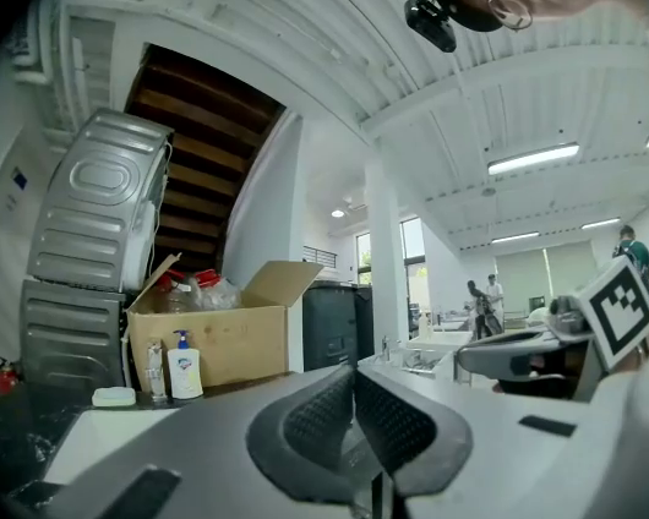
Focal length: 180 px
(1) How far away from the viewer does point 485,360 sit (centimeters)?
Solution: It's 12 centimeters away.
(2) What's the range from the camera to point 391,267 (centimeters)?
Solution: Estimated at 149 centimeters.
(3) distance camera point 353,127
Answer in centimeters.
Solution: I'd estimate 150 centimeters.
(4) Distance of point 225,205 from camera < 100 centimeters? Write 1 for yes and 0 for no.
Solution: 0
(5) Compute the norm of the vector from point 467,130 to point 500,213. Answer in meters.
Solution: Best guess: 2.54 meters.
